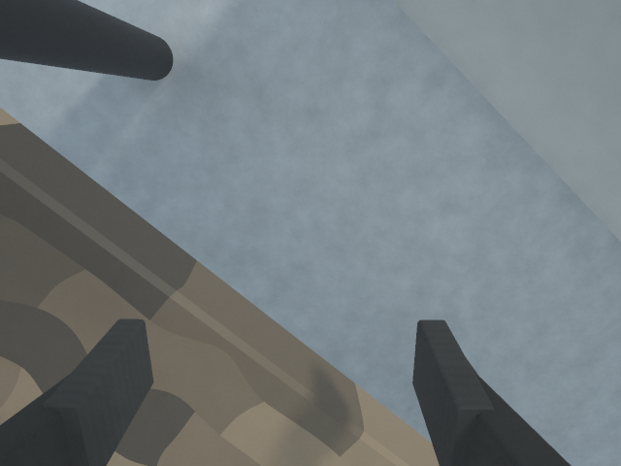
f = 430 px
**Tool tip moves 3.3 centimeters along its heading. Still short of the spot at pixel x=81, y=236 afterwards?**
No

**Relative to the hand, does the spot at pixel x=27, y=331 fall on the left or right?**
left

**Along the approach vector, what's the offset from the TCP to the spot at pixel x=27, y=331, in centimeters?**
1.4 centimeters forward.

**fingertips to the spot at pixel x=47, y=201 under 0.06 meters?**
No

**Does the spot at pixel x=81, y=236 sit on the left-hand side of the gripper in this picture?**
Yes

